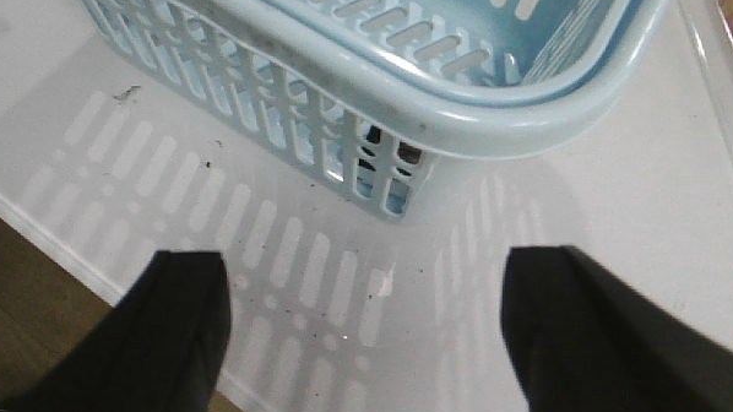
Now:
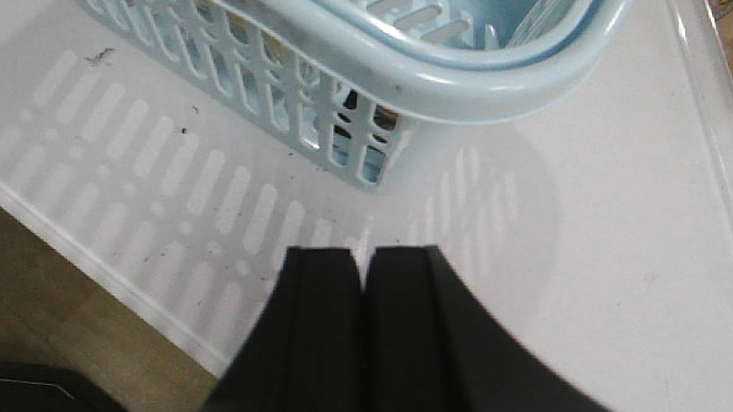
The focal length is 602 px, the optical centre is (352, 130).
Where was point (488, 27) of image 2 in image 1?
[508, 56]
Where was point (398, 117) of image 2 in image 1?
[423, 152]
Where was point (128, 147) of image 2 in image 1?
[156, 183]
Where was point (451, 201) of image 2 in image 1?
[477, 231]
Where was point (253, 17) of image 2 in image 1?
[279, 60]
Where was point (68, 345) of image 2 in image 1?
hidden
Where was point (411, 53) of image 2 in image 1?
[434, 91]
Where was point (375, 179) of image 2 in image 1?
[400, 211]
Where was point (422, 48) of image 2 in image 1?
[445, 86]
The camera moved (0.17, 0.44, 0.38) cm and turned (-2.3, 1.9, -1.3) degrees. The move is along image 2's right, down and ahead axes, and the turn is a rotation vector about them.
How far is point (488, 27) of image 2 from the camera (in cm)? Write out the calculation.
Match in image 1: (508, 56)
Lens distortion: small
Corrected for the turn = (508, 56) rotated by (2.3, -1.9, 1.3) degrees = (490, 35)
Disparity in y = 35 - 27 = 8 px, too small to triangulate
Depth ≈ 41.8 cm
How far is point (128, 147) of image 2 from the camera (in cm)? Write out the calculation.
Match in image 1: (156, 183)
Lens distortion: small
Corrected for the turn = (156, 183) rotated by (2.3, -1.9, 1.3) degrees = (133, 154)
Disparity in y = 154 - 147 = 7 px, too small to triangulate
Depth ≈ 35.7 cm
